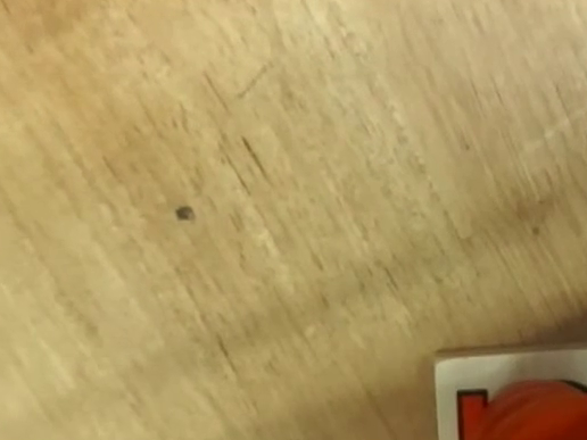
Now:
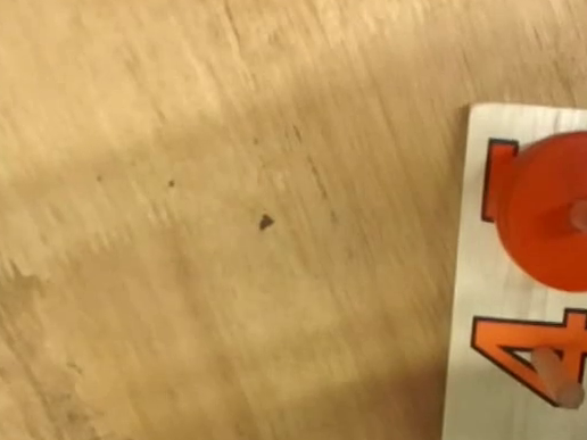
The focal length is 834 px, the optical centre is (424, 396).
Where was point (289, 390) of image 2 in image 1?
out of view
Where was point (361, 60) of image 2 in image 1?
[354, 376]
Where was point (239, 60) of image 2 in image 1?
[238, 390]
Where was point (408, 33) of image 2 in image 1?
[397, 347]
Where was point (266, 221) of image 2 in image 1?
out of view
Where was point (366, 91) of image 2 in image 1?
[363, 402]
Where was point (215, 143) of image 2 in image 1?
out of view
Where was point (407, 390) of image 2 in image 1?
out of view
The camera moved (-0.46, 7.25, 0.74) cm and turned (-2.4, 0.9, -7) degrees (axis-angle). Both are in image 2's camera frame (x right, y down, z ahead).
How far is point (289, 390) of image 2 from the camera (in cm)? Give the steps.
Match in image 1: out of view, so can't triangulate
Depth ≈ 24.9 cm
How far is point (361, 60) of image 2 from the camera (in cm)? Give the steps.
Match in image 1: (354, 376)
Lens distortion: small
Without the rotation = (354, 376) rotated by (2.4, -0.9, 7) degrees = (346, 332)
Shift in y = 332 - 60 = 272 px
Pixels from centre = 332 - 396 = -64 px
Depth = (focal length * move down - pixels from centre * move ahead) / shift = (834 * 7.25 - (-64) * 0.74) / 272 = (6046.5 - (-47.36)) / 272 = 6093.86 / 272 = 22.4 cm
